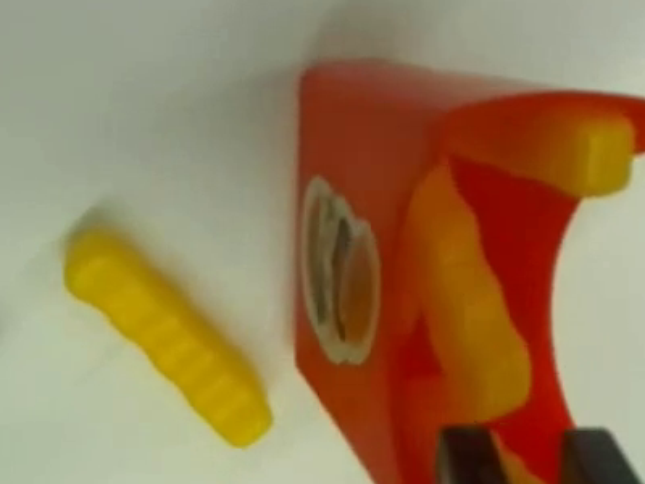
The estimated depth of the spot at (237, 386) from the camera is 232 mm.
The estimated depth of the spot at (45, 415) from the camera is 241 mm.
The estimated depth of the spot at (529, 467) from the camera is 169 mm.
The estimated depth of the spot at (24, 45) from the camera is 218 mm.
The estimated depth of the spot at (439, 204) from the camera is 163 mm.
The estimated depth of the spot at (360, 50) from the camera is 227 mm.
